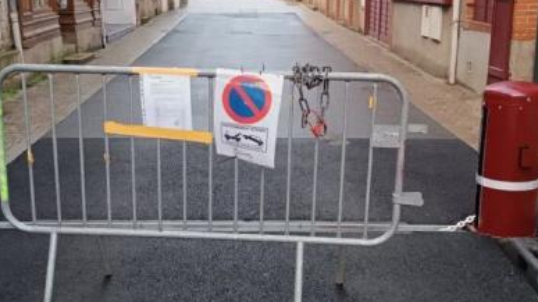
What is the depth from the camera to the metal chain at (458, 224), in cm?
393.5
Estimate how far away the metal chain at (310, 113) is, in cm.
339.5
